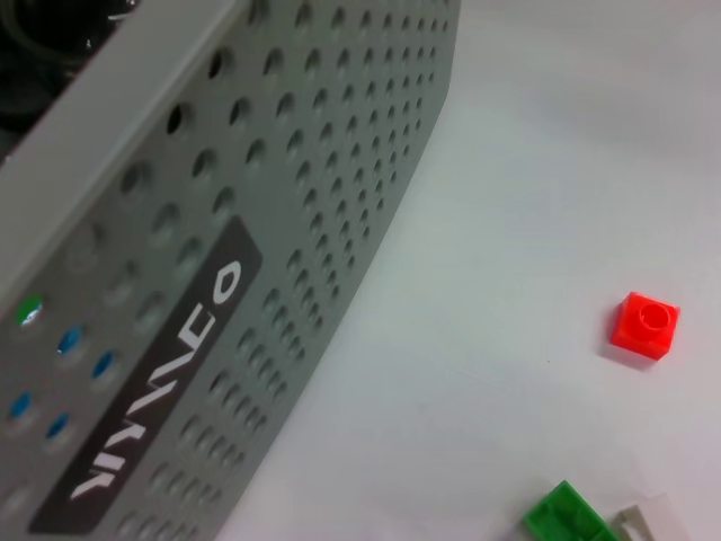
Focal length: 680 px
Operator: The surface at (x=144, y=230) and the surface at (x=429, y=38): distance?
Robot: 4.8 inches
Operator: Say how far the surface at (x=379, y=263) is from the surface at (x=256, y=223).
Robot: 4.5 inches
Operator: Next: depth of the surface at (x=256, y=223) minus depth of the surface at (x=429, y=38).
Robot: -2.5 inches
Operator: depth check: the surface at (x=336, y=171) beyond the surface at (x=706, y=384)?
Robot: no
